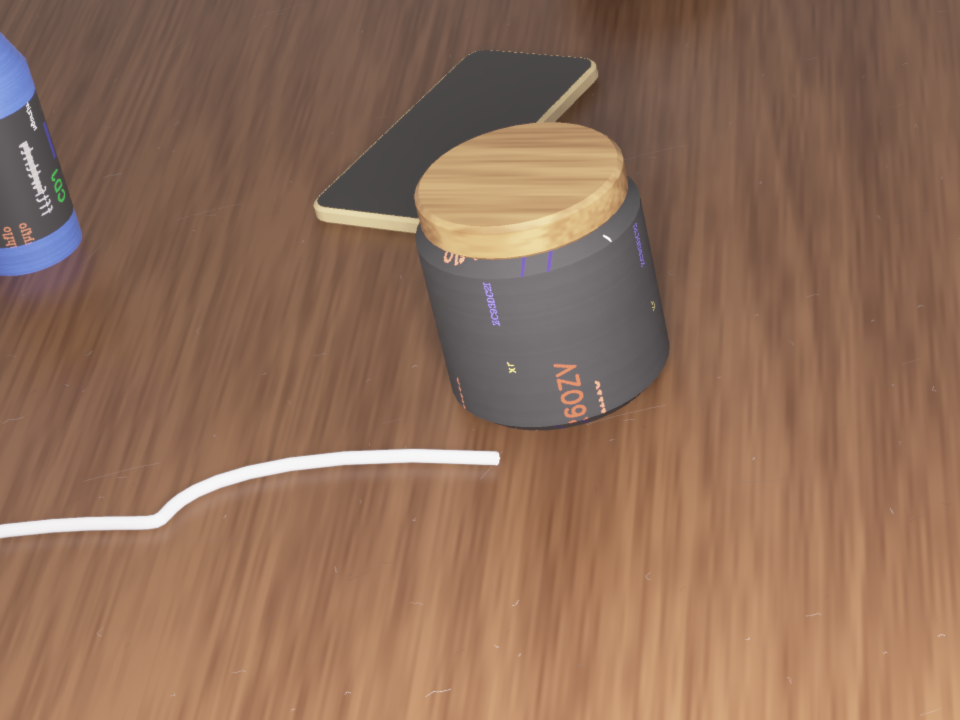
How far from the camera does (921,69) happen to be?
4.283 feet

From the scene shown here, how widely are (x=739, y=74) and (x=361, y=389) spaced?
28.0 cm

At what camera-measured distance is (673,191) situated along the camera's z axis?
1258mm

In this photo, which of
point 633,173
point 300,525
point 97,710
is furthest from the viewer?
point 633,173

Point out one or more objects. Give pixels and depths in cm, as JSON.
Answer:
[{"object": "jar", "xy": [540, 276], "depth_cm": 107.4}]

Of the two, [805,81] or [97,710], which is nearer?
[97,710]

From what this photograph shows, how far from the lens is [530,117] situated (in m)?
1.326

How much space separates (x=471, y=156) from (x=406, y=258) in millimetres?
144

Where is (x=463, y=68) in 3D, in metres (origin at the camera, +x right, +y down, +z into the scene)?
(-0.008, -0.142, 1.383)

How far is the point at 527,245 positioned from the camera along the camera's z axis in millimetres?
1070

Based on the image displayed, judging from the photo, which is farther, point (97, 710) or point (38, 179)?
point (38, 179)

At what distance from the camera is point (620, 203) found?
1.089 m

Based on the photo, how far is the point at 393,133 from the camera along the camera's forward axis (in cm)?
134.1

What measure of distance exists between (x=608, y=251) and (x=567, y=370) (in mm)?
50

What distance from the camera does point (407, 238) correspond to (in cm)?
127.1

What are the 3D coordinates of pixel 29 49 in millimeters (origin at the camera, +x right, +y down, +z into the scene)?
(-243, -167, 1527)

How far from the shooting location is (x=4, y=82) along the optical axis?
1.271 m

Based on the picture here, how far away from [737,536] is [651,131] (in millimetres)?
321
